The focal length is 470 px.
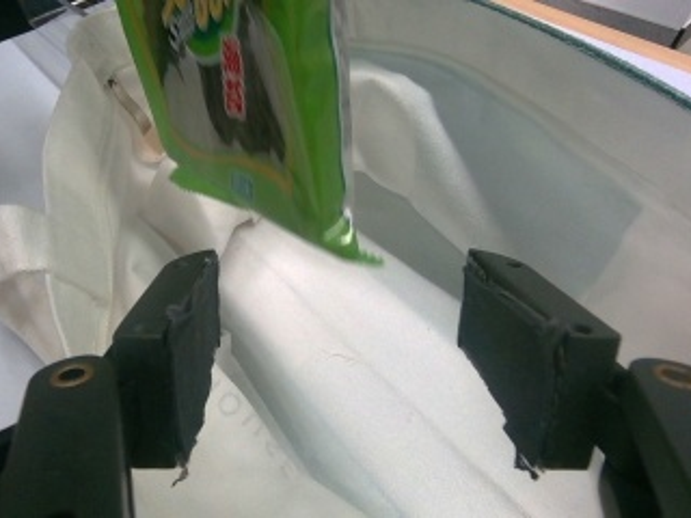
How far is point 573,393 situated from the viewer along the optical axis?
0.074 metres

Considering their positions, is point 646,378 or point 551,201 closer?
point 646,378

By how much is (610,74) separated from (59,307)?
0.607 feet

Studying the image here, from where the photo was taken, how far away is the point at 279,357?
0.217 meters

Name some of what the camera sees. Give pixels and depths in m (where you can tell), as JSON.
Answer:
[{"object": "packet", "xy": [249, 119]}, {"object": "bag", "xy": [493, 171], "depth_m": 0.208}]

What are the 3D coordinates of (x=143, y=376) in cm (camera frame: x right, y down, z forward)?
(-3.0, 1.7, 6.6)

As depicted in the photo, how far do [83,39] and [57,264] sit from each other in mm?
122

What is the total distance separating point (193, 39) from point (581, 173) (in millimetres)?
143

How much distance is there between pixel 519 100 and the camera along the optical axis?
0.186 m

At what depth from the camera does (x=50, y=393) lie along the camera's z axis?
0.058 m

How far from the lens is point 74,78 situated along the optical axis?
19.3cm

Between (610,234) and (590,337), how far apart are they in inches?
5.43

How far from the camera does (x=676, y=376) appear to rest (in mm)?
70

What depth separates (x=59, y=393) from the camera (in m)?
0.058

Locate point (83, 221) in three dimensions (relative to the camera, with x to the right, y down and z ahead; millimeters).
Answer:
(-99, -14, 169)

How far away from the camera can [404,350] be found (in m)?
0.220

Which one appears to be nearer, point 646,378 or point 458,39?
point 646,378

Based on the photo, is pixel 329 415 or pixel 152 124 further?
pixel 152 124
